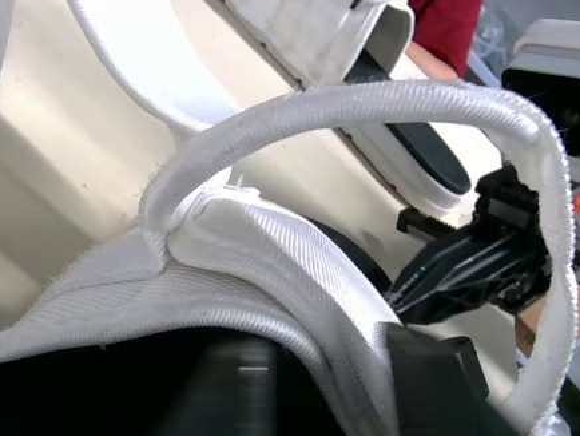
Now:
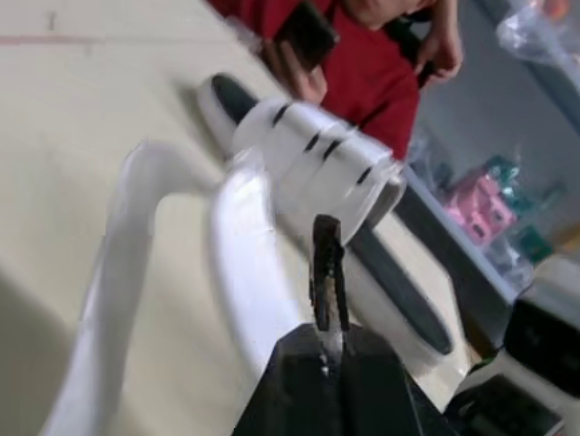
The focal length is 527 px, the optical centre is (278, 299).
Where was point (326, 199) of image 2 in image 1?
[322, 32]
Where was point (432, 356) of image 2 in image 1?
[445, 194]
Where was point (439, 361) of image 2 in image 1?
[455, 200]
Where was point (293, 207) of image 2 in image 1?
[289, 47]
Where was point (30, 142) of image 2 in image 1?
out of view
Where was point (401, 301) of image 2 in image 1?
[409, 137]
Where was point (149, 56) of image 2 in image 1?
out of view
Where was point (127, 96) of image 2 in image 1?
out of view
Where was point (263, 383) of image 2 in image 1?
on the gripper
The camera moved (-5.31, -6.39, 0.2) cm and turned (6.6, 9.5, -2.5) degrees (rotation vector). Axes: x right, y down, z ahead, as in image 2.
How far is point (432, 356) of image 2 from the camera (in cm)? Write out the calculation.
In image 1: (445, 194)
Lens distortion: small
Corrected for the turn = (445, 194) rotated by (-6.6, -9.5, 2.5) degrees = (354, 264)
Parallax in y = 264 − 356 = -92 px
Pixels from centre = 264 − 299 = -35 px
Depth = (focal length × move down − pixels from centre × move ahead) / parallax = (527 × (-6.39) − (-35) × 0.2) / (-92) = (-3367.53 − (-7)) / (-92) = -3360.53 / (-92) = 36.5 cm
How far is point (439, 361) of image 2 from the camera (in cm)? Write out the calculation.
In image 1: (455, 200)
Lens distortion: small
Corrected for the turn = (455, 200) rotated by (-6.6, -9.5, 2.5) degrees = (363, 270)
Parallax in y = 270 − 361 = -91 px
Pixels from centre = 270 − 299 = -29 px
Depth = (focal length × move down − pixels from centre × move ahead) / parallax = (527 × (-6.39) − (-29) × 0.2) / (-91) = (-3367.53 − (-5.8)) / (-91) = -3361.73 / (-91) = 36.9 cm
